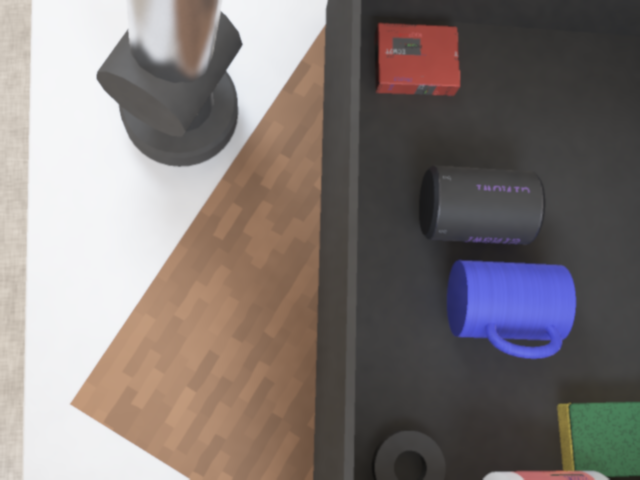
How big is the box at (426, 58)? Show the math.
Real size ≈ 9.0 cm
Endpoints: (375, 57), (458, 60)
Size in pixels = √((458 − 375)² + (60 − 57)²) = 83 px
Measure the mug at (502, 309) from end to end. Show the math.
Real size ≈ 12.1 cm
Endpoints: (447, 306), (574, 313)
Size in pixels = √((574 − 447)² + (313 − 306)²) = 127 px
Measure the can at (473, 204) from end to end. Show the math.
Real size ≈ 12.2 cm
Endpoints: (419, 202), (544, 208)
Size in pixels = √((544 − 419)² + (208 − 202)²) = 125 px
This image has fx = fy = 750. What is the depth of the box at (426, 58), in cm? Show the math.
Depth = focal length × real size / size in pixels = 750 × 9.0 / 83 = 81.3 cm
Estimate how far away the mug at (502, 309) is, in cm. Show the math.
Depth = focal length × real size / size in pixels = 750 × 12.1 / 127 = 71.5 cm
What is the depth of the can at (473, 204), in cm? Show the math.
Depth = focal length × real size / size in pixels = 750 × 12.2 / 125 = 73.2 cm
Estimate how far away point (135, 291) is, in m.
0.745
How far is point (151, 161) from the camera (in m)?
0.776
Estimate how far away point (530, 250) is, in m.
0.794
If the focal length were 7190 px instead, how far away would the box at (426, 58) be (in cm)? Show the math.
Depth = focal length × real size / size in pixels = 7190 × 9.0 / 83 = 779.6 cm
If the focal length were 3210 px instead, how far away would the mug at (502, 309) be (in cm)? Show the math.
Depth = focal length × real size / size in pixels = 3210 × 12.1 / 127 = 305.8 cm
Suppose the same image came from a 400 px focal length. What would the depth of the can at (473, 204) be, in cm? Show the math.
Depth = focal length × real size / size in pixels = 400 × 12.2 / 125 = 39.0 cm
